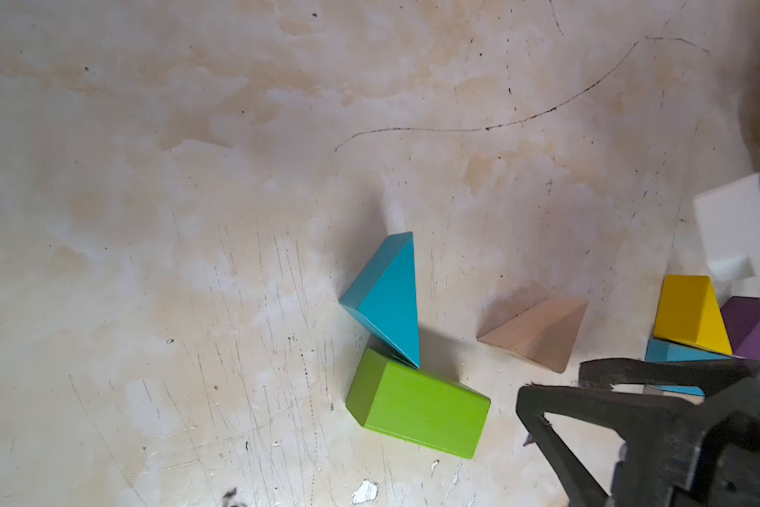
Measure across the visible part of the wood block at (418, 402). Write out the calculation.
Physical size ≈ 2.9 cm
Edges: (404, 439), (430, 375)
Size in pixels = √((430 - 404)² + (439 - 375)²) = 69 px
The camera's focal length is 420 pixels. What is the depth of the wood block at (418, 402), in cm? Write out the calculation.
Depth = focal length · physical size / size in pixels = 420 · 2.9 / 69 = 17.7 cm
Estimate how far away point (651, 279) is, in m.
0.28
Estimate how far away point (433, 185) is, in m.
0.21
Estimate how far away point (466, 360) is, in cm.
22.9
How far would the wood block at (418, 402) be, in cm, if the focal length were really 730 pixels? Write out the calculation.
Depth = focal length · physical size / size in pixels = 730 · 2.9 / 69 = 30.7 cm
